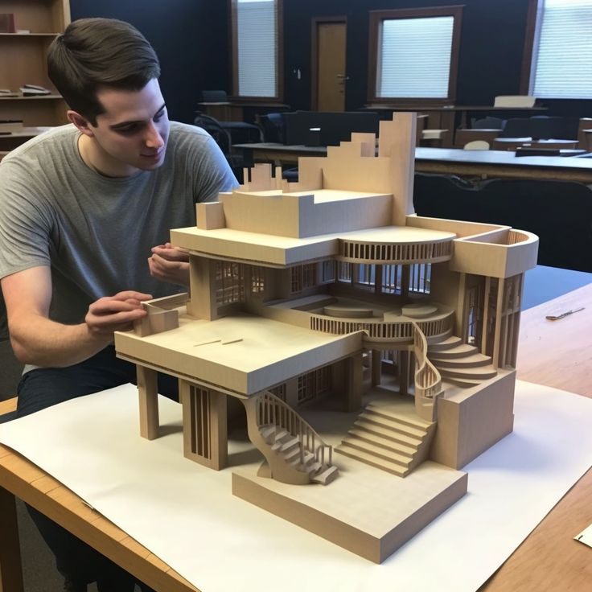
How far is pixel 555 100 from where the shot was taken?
11.9m

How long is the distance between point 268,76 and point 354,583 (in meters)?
15.8

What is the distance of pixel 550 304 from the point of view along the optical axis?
3.07m

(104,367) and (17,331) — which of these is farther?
(104,367)

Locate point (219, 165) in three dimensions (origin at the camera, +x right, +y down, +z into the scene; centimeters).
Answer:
(-31, -53, 275)

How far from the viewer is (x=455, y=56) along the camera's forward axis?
12914 millimetres

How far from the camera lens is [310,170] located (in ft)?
6.90

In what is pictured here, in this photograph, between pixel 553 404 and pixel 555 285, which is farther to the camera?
pixel 555 285

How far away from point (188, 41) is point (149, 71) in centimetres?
1460

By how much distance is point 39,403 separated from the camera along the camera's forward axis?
213cm

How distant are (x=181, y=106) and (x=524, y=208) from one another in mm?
12163

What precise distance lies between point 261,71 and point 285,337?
1544 cm

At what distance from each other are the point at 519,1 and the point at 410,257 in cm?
1198

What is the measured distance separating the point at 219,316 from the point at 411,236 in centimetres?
55

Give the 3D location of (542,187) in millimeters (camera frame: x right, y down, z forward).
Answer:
(1856, -815, 5141)

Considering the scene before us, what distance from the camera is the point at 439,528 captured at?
4.61 feet

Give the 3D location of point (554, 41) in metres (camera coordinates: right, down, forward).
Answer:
(4.49, -4.42, 11.85)

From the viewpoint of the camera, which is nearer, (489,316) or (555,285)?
(489,316)

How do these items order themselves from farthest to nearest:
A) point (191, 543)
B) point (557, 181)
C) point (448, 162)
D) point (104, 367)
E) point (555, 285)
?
1. point (448, 162)
2. point (557, 181)
3. point (555, 285)
4. point (104, 367)
5. point (191, 543)

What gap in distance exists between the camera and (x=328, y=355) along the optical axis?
1615 mm

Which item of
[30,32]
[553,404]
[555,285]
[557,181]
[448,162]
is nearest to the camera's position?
[553,404]

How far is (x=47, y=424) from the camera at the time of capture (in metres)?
1.85

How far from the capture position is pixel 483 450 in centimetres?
172
